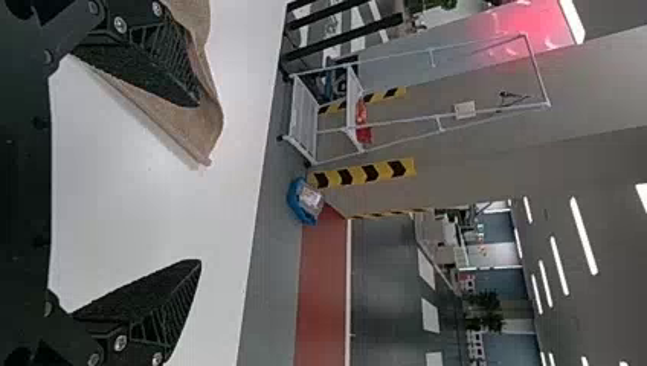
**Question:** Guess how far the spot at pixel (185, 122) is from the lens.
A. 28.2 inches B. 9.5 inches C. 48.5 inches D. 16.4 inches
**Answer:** D

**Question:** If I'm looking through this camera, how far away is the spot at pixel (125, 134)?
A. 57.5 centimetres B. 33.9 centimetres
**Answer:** B

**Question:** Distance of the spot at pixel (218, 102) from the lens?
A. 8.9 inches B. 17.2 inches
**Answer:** B

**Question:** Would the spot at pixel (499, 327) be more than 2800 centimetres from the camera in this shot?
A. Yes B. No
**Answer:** B

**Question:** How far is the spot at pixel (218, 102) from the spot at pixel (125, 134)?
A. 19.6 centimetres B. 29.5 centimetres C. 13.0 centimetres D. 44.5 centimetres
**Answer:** C

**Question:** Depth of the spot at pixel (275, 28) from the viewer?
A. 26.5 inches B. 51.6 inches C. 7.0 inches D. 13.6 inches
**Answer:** A

